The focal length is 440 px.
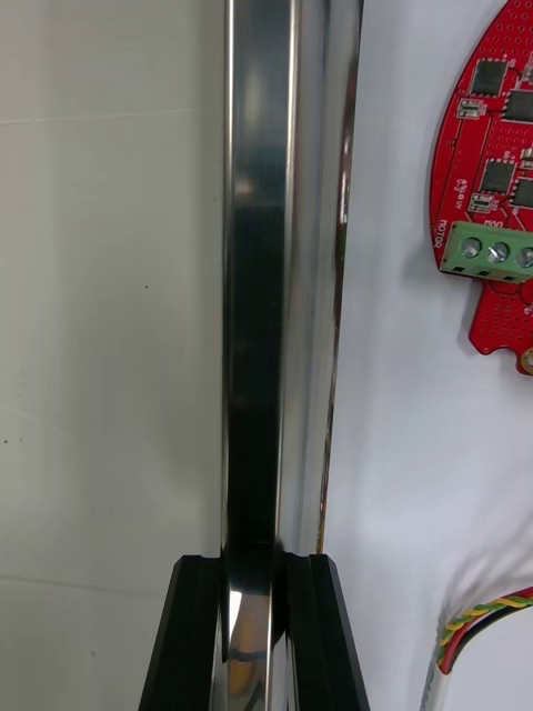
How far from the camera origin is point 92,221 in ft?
0.336

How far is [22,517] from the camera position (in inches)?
4.96

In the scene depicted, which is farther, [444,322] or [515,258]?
[444,322]

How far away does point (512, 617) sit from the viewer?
0.119 m

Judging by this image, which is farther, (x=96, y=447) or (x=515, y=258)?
(x=96, y=447)

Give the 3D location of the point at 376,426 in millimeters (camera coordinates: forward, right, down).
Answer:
(109, 30, 18)

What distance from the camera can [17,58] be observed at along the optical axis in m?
0.095

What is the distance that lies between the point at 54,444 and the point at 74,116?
0.082 m

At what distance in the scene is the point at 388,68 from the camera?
89mm

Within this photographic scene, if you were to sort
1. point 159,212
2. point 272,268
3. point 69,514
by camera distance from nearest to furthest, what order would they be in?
point 272,268 → point 159,212 → point 69,514

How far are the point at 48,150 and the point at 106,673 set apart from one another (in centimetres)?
15.5

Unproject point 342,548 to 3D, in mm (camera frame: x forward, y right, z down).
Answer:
(118, 23, 52)

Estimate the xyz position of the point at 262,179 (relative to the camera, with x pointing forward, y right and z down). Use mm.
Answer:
(71, 1, -29)

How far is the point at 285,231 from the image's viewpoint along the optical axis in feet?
0.240

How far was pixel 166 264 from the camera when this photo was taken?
0.104 m

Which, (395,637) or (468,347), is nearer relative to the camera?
(468,347)

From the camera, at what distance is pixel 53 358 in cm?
11.2

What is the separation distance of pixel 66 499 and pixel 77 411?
1.09 inches

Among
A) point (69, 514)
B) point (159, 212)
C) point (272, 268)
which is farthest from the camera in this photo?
point (69, 514)

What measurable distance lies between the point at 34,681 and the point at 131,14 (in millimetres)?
193

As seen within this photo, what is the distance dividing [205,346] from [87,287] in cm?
3.2

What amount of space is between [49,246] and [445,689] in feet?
0.541

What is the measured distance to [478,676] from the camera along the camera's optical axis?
0.125 metres
